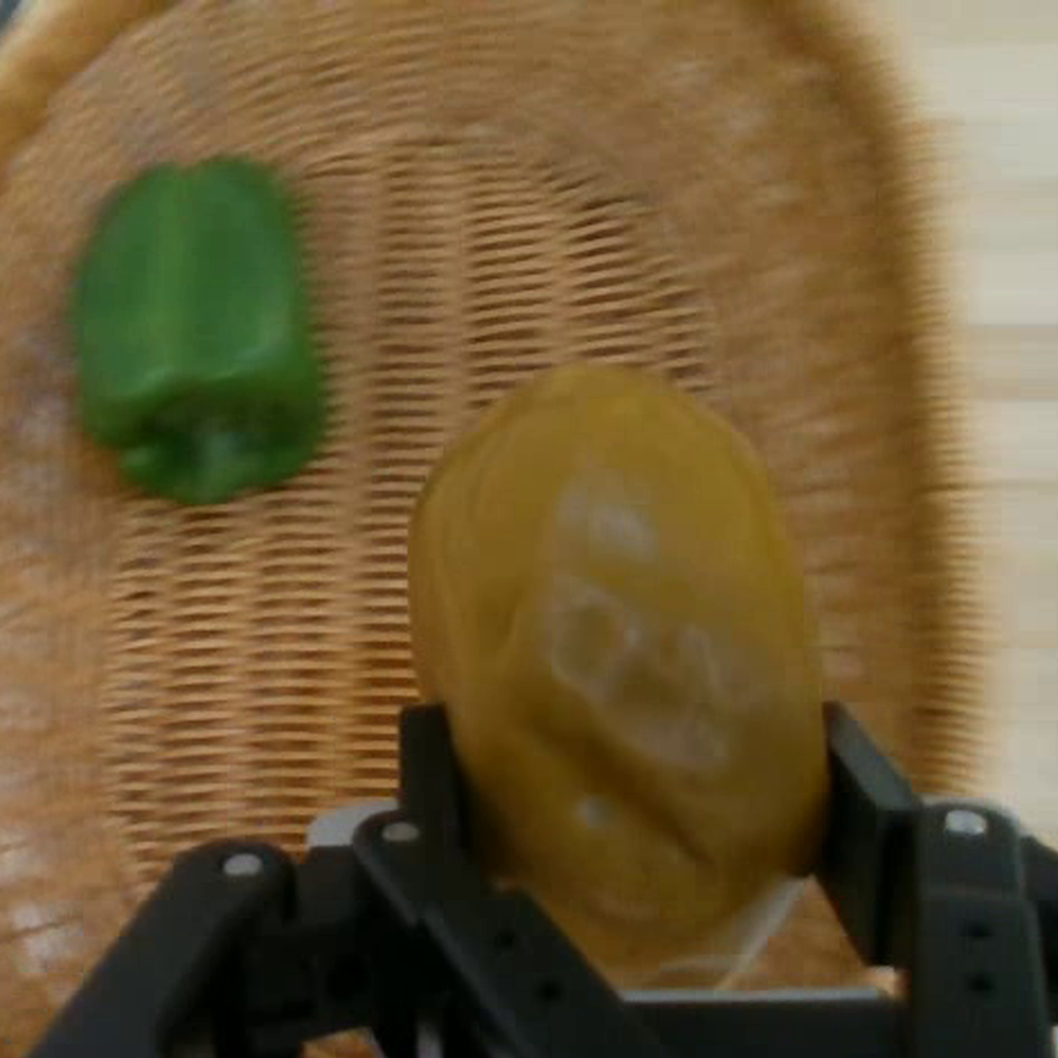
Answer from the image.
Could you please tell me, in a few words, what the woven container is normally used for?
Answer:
Holding or carrying items
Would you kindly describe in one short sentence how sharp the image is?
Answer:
The image is somewhat blurry, with visible motion blur.
From end to end, how long is the green bell pepper at (201, 329)?
Answer:
9.1 centimeters
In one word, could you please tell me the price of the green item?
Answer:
Unknown
Tell me how wide the green bell pepper at (201, 329) is.
Answer:
6.1 centimeters
